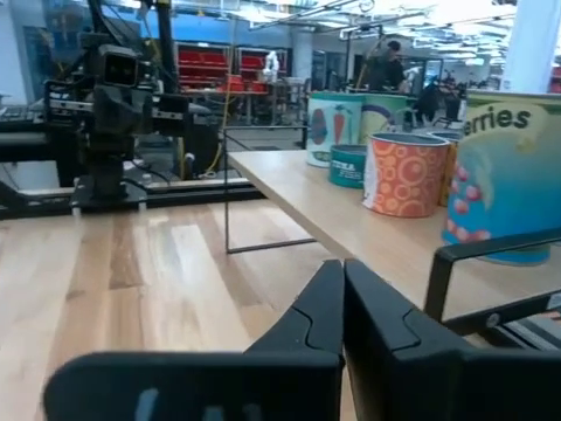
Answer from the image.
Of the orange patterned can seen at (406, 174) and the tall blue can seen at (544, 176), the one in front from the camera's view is the tall blue can.
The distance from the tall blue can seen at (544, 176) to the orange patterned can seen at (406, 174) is 10 cm.
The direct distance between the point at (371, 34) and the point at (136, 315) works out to 405 cm.
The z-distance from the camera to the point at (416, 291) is 19 cm.
